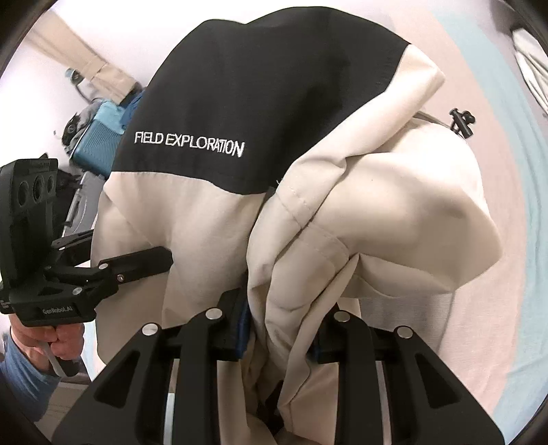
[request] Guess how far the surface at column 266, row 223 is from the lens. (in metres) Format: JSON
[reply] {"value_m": 0.085}
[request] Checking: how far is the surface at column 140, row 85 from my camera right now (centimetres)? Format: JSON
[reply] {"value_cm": 79.0}
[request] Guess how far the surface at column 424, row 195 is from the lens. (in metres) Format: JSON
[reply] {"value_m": 0.063}
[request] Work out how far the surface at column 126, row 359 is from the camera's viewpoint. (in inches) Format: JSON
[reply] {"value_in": 1.8}
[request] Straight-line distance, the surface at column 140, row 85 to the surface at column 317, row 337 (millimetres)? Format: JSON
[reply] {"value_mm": 1331}
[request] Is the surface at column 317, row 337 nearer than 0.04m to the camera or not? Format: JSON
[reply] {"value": false}
